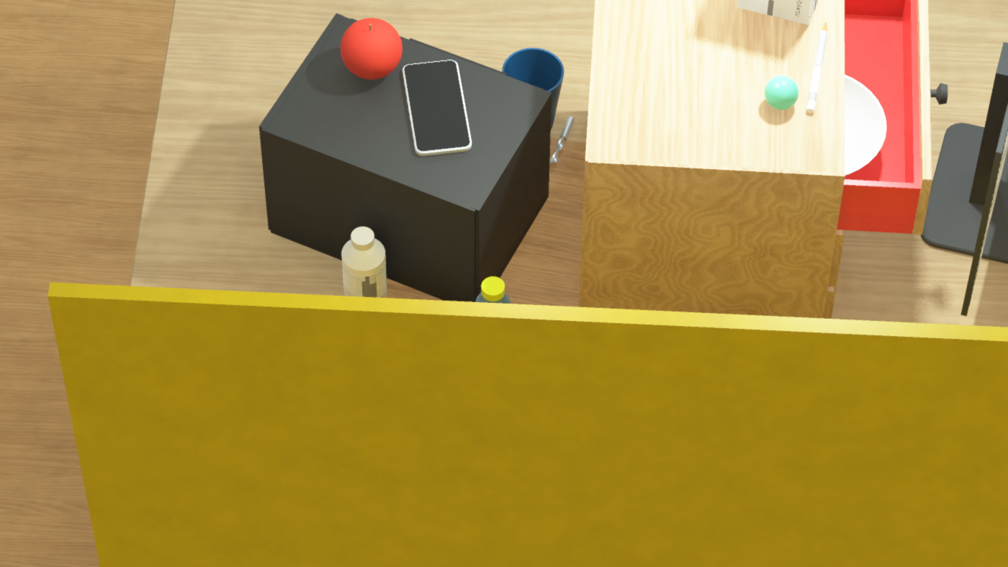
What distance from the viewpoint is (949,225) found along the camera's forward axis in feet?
13.531

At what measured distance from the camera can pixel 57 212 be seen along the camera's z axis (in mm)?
5326

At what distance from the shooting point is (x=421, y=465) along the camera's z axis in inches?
147.93

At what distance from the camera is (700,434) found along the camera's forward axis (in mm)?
3669

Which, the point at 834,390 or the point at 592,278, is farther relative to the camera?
the point at 592,278

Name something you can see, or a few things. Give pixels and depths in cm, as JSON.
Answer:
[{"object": "bottle", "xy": [363, 265], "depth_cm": 397.5}, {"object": "phone", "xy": [436, 108], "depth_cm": 395.9}]

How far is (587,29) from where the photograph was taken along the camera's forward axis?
4.342 metres

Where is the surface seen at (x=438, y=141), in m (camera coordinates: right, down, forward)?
(-0.084, -0.183, 3.926)

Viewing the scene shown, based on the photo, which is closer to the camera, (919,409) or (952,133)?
(919,409)

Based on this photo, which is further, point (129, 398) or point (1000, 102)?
point (1000, 102)

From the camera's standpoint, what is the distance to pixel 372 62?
394.6 cm

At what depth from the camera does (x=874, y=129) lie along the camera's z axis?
3873mm

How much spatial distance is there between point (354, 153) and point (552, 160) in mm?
371

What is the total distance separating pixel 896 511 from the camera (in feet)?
12.409

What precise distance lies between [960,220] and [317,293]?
873mm

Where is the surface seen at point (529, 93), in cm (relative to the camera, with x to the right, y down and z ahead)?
(3.3, -24.8, 398.6)

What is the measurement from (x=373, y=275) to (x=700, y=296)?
428 millimetres

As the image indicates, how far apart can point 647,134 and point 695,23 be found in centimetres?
19.3
